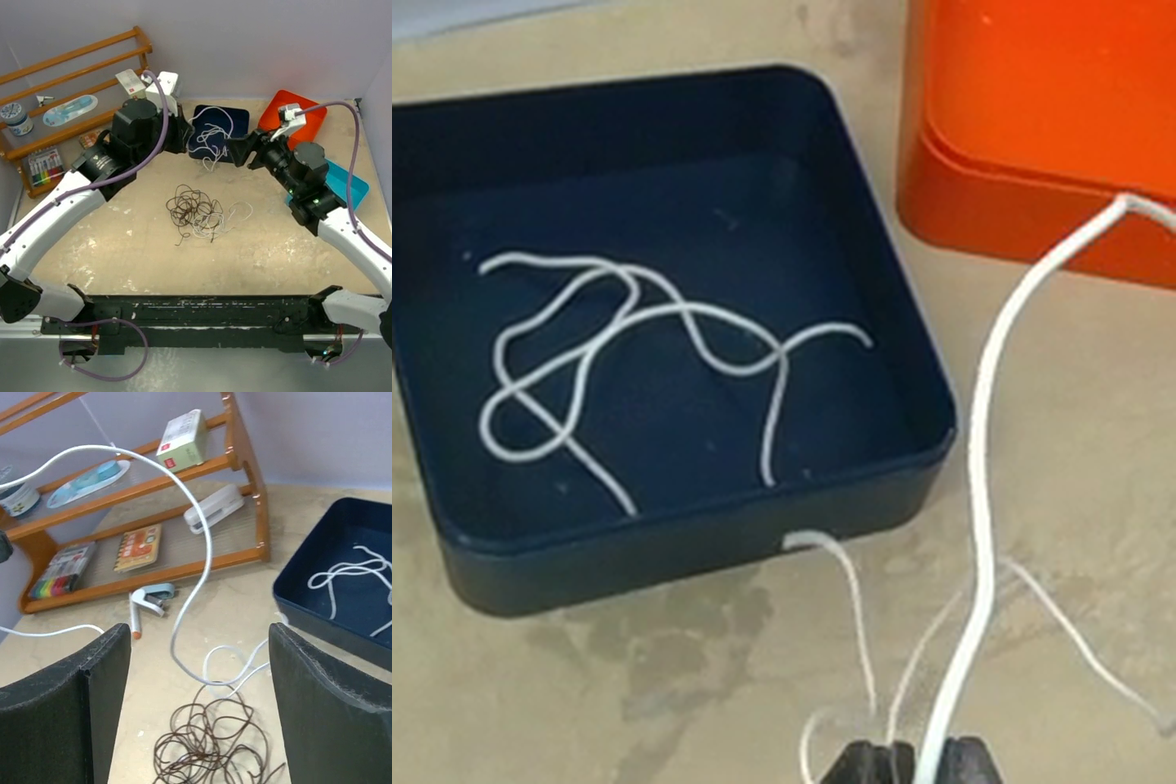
What distance is the spot at pixel (1004, 754) from the camera at, in cm? Just the number.
=> 48.9
Find the distance between the spot at pixel (765, 634) and the camera. Give it in cm. Just the number.
=> 50.3
The spot at pixel (765, 108) is it farther from camera than the spot at pixel (812, 731)? True or false?
=> true
Tell me the distance from the camera to the spot at pixel (538, 451). Give it in cm. Just the number.
=> 49.1
